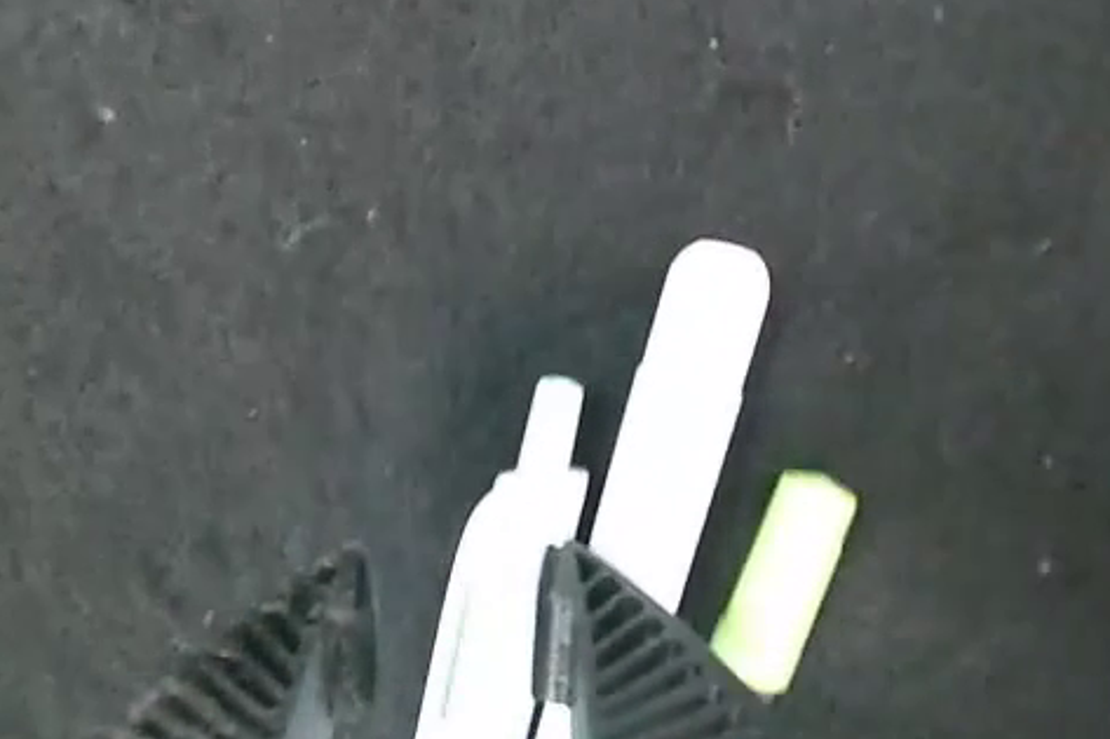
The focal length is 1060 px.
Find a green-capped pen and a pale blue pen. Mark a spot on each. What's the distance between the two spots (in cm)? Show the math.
Green-capped pen: at (787, 568), depth: about 13.0 cm
Pale blue pen: at (501, 568), depth: about 12.6 cm
Offset across the image: about 3.5 cm
Depth offset = 13.0 - 12.6 = 0.4 cm
Total distance = sqrt(offset across the image^2 + depth offset^2) = sqrt(3.5^2 + 0.4^2) = 3.5 cm
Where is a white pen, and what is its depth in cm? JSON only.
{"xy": [677, 390], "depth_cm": 12.4}
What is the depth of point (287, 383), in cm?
13.2
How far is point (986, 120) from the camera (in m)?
0.118
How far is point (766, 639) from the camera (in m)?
0.132
